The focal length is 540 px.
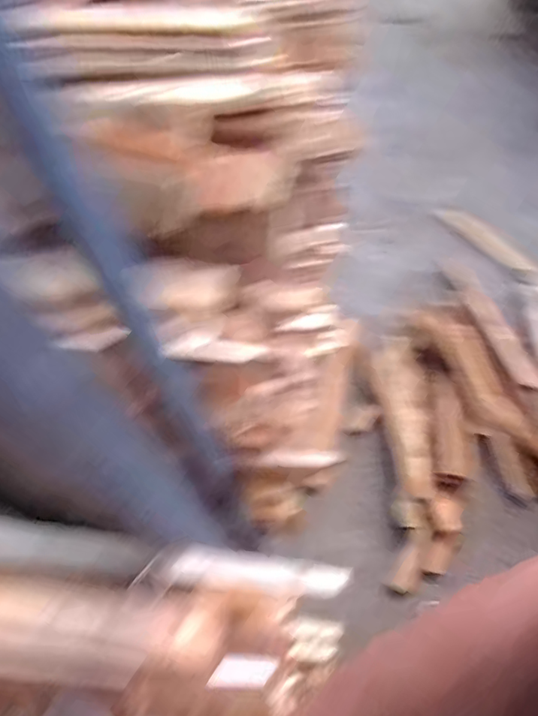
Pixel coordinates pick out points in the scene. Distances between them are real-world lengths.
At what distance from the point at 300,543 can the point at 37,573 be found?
36.71 inches

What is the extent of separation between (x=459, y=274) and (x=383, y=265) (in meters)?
0.229

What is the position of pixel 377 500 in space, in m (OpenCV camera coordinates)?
(0.271, 0.356, 1.337)

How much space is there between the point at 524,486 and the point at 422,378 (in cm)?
36.4

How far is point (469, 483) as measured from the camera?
4.419 feet

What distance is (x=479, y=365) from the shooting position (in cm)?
145.9

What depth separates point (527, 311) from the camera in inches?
61.03

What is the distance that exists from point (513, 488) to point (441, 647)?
3.862ft

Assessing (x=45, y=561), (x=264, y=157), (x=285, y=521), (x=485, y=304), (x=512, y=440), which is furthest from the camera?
(x=485, y=304)

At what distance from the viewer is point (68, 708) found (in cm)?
37.4

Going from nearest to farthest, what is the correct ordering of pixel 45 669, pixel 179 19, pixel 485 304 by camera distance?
pixel 45 669, pixel 179 19, pixel 485 304

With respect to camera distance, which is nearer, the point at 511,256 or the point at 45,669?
the point at 45,669

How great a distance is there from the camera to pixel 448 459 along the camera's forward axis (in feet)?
4.485

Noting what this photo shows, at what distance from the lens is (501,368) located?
1.455m

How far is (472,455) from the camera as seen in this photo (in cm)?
137.2

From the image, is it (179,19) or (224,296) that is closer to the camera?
(224,296)

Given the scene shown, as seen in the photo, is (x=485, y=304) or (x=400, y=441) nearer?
(x=400, y=441)

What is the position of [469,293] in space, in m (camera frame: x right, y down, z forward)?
(0.593, -0.192, 1.579)

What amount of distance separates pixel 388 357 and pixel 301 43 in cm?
83.4

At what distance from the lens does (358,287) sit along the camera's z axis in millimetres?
1719

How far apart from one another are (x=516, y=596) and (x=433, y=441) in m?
1.155

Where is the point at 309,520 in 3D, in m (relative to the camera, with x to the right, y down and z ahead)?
(0.101, 0.403, 1.324)

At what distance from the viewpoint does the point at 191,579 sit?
420 millimetres
